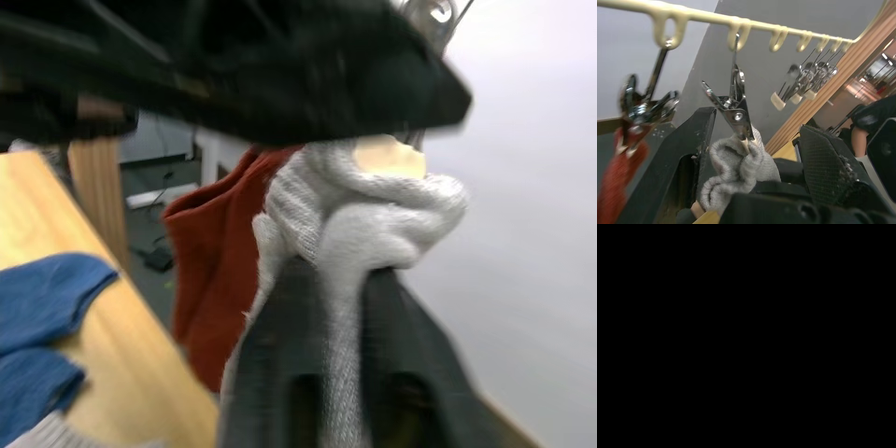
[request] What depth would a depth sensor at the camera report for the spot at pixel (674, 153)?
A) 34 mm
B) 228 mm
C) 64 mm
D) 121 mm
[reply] C)
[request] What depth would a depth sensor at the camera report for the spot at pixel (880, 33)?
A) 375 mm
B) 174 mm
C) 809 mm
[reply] A)
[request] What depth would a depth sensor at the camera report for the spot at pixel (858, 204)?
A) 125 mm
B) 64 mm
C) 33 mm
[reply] B)
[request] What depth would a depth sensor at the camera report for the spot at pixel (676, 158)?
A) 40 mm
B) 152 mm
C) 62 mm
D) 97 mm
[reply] C)
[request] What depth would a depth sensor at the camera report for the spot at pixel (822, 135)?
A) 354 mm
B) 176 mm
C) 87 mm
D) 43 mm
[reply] C)
